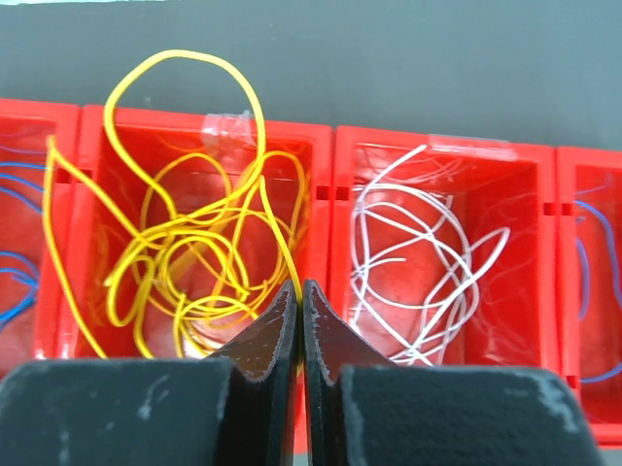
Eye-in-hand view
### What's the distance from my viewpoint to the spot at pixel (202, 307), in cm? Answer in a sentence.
Its depth is about 23.9 centimeters.

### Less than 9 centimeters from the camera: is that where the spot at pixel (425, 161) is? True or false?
false

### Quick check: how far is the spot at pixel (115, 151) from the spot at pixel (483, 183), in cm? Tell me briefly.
Around 21.5 centimeters, point to point.

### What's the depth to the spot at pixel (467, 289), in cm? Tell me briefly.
Somewhere near 25.9 centimeters.

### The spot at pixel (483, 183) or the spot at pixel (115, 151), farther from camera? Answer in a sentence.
It's the spot at pixel (483, 183).

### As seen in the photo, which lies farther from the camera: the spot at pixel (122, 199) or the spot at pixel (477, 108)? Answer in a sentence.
It would be the spot at pixel (477, 108).

